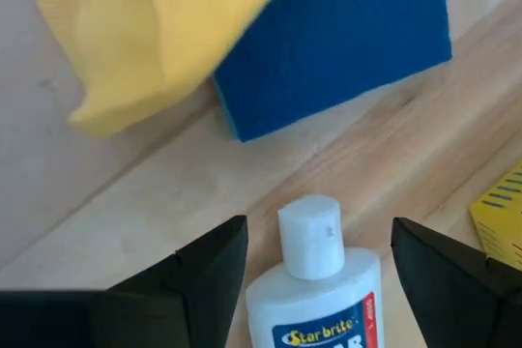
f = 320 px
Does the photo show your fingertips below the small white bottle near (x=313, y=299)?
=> no
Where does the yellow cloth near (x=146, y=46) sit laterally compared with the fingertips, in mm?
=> 49 millimeters left
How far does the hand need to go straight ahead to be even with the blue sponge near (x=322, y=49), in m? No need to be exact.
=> 0.04 meters
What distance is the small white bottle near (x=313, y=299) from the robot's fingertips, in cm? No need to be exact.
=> 4 centimeters
